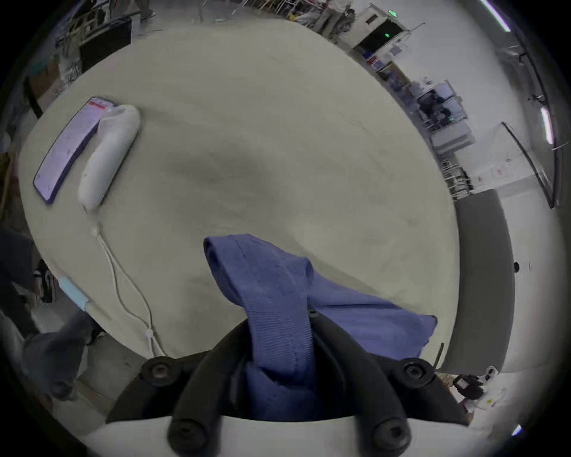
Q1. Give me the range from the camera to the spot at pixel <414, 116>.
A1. 3366 mm

